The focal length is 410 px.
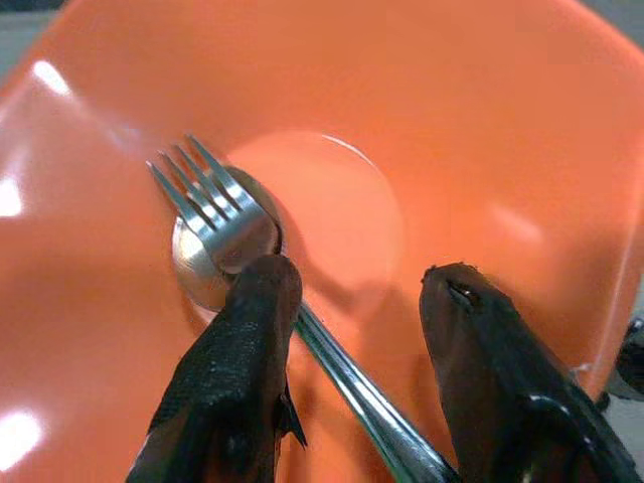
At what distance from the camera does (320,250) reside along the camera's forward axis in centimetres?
14.9

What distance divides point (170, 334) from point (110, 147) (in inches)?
2.73

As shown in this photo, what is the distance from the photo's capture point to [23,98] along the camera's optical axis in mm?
126

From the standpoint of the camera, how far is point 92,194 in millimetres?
139

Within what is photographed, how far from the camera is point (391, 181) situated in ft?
0.51

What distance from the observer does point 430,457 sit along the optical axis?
0.257 feet

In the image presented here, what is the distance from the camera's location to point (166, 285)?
14.5 cm

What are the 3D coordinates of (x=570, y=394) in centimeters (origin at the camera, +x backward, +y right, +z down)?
(-6.0, 3.6, 2.2)

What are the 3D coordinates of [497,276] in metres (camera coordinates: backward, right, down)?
(-0.124, 0.053, 0.010)

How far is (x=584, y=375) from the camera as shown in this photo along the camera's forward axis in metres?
0.10

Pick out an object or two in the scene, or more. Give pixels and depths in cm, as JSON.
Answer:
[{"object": "silver spoon", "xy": [196, 278], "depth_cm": 14.1}, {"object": "silver metal fork", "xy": [217, 217], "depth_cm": 14.1}]

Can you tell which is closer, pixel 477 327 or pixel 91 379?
pixel 477 327

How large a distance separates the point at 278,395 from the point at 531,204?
0.320ft

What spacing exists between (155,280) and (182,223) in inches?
0.86

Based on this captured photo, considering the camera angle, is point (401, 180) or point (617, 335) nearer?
point (617, 335)

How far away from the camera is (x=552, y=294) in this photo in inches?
4.23

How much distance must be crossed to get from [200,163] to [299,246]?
4.8 cm
